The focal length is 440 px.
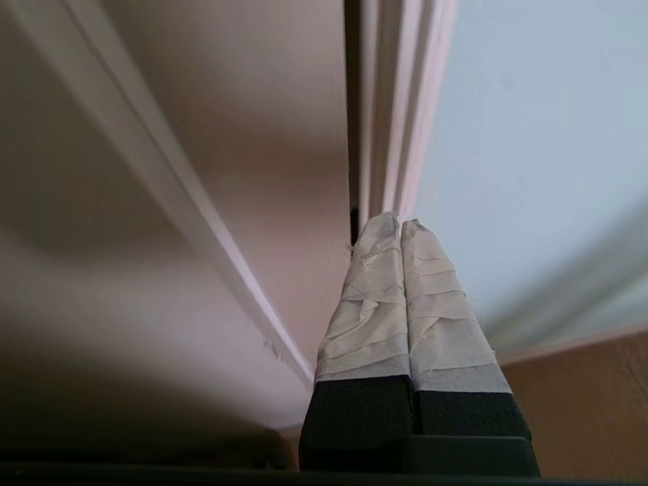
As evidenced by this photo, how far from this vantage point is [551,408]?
2.561 ft

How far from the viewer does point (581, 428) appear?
76.1 centimetres

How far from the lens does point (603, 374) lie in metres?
0.799

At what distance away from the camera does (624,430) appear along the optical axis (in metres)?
0.754

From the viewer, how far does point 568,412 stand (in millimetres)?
775

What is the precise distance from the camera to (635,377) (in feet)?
2.599

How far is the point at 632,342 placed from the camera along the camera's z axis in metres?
0.822

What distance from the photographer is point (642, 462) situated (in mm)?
730

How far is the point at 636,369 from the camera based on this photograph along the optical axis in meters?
0.798
